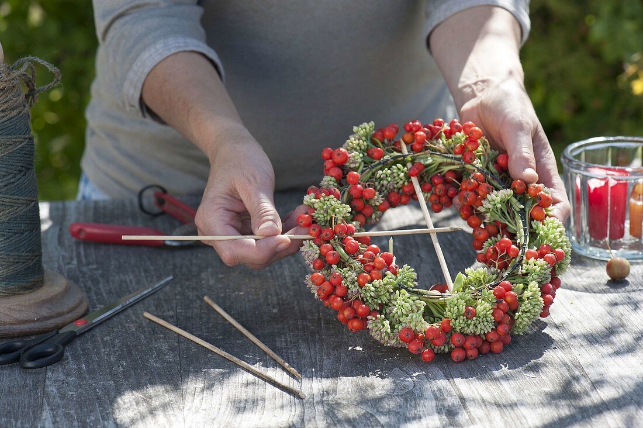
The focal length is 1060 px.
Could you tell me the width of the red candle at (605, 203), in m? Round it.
~0.04 m.
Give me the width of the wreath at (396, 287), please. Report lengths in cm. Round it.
~19 cm.
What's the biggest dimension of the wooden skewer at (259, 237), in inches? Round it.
~10 in.
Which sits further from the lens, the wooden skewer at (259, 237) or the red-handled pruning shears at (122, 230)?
The red-handled pruning shears.
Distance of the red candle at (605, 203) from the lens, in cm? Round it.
~86 cm.
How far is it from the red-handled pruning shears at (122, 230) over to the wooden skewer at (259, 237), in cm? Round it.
~20 cm.
